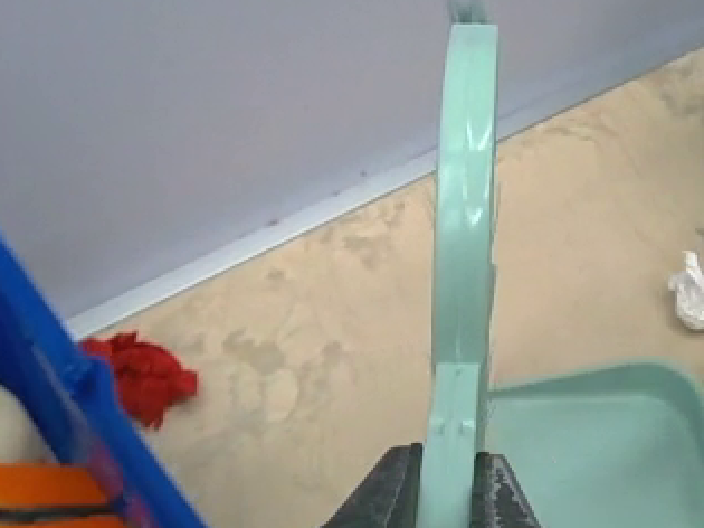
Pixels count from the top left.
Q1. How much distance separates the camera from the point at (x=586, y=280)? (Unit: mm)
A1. approximately 673 millimeters

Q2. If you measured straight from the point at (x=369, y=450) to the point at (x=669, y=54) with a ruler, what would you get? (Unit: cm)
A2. approximately 52.3 centimeters

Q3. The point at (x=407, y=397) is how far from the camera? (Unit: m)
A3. approximately 0.611 meters

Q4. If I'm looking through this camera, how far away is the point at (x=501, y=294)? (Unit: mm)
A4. approximately 666 millimeters

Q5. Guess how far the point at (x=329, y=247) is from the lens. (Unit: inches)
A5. approximately 27.5 inches

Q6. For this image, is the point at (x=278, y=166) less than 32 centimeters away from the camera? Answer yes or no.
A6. no

